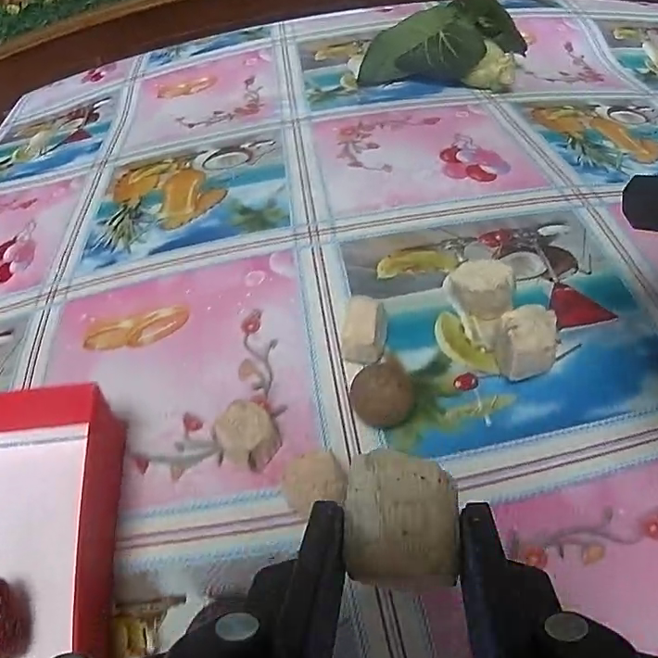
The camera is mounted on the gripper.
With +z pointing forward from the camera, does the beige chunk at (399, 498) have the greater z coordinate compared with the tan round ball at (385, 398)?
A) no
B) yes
A
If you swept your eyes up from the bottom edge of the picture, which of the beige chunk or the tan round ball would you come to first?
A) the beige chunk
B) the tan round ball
A
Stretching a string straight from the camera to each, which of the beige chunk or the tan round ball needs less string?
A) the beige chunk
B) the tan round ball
A
